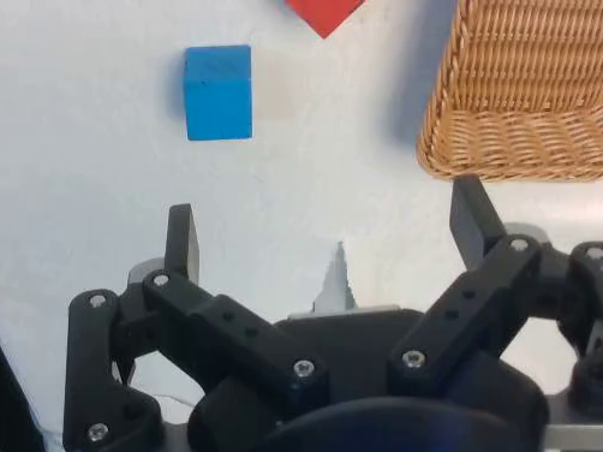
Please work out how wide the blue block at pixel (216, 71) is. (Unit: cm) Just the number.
4.8
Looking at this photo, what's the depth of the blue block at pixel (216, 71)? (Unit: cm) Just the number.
52.5
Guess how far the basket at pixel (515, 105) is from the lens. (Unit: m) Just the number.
0.564
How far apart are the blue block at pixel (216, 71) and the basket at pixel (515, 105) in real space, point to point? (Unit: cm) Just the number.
23.2
